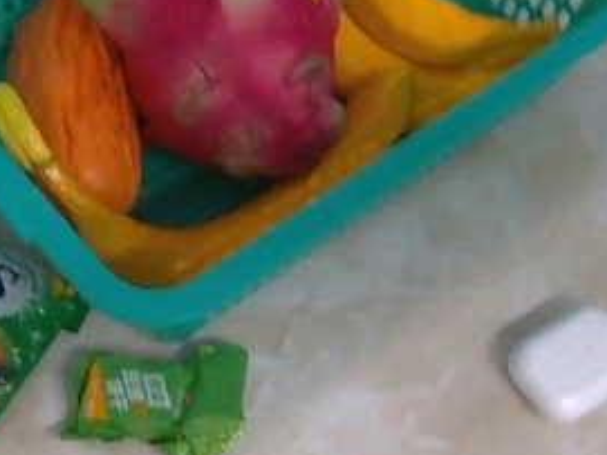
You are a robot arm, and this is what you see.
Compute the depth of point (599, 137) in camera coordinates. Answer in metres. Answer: Its depth is about 0.515 m.
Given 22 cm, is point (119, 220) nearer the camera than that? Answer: No.
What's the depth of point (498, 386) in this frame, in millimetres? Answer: It's 421 mm away.
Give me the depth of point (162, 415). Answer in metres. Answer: It's roughly 0.370 m from the lens.
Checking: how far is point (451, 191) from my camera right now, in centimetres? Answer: Close to 48.2 cm.
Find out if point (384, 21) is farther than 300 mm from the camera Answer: Yes.
